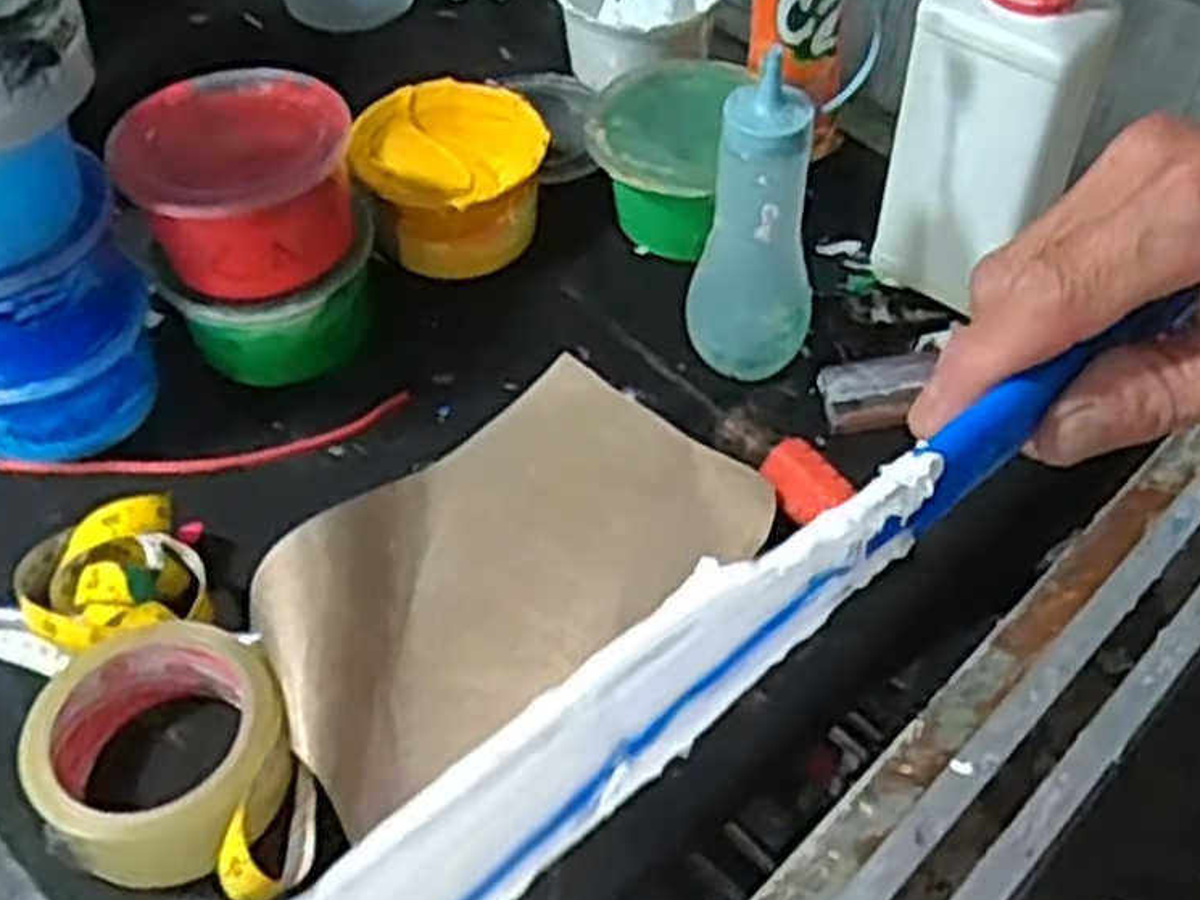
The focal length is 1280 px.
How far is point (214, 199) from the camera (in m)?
0.628
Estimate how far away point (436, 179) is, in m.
0.740
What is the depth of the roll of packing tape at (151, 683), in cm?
53.2
